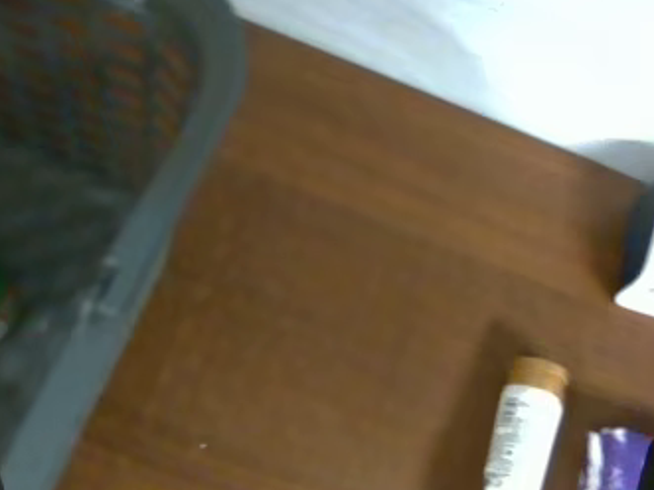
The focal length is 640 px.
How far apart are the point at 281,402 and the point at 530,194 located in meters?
0.318

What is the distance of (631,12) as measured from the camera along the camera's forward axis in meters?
0.495

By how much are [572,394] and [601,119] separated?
260 mm

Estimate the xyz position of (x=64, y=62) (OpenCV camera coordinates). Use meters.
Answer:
(-0.162, -0.112, 0.395)

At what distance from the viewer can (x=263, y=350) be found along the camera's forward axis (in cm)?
53.8

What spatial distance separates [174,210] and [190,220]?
30.1 centimetres

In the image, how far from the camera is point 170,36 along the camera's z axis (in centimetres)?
32.4

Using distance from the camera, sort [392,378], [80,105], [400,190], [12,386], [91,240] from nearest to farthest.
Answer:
[80,105] → [12,386] → [91,240] → [392,378] → [400,190]

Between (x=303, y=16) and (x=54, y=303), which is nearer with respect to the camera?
(x=54, y=303)

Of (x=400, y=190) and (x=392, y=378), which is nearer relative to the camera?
(x=392, y=378)

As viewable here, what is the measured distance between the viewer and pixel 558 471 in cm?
54.8

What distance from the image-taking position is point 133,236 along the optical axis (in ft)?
0.855

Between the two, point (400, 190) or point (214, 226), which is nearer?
point (214, 226)

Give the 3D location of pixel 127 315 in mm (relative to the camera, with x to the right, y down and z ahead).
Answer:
(-80, 28, 256)

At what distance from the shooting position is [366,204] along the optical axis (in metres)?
0.600

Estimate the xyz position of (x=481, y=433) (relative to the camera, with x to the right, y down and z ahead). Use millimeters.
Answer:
(132, 162, 547)

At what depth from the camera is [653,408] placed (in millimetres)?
583

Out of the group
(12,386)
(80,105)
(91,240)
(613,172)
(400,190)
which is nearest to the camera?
(80,105)

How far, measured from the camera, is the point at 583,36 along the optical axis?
532 mm

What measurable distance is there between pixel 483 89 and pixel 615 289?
0.761ft

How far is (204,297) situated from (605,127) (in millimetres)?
412

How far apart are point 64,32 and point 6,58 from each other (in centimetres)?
7.2

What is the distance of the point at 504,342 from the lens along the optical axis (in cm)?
57.9
